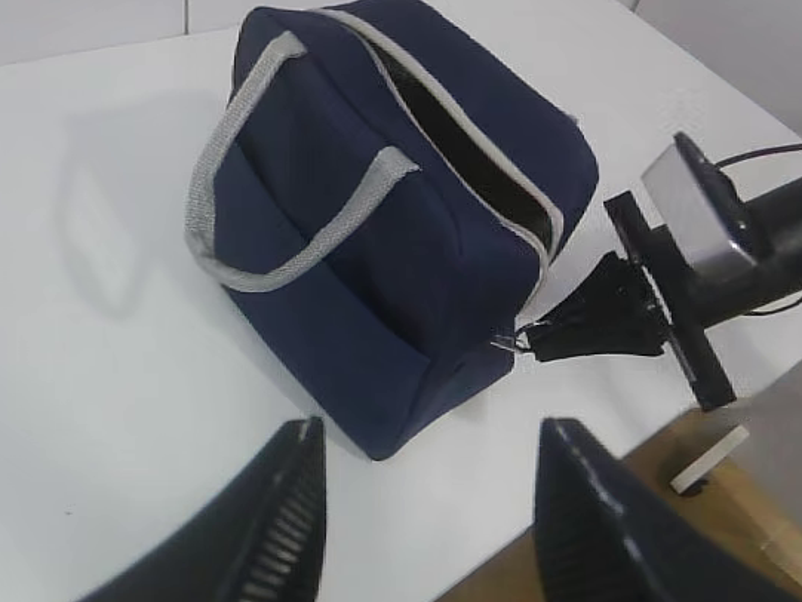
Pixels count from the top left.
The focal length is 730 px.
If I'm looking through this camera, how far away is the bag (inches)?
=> about 14.8 in
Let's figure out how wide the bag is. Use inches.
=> about 7.9 in
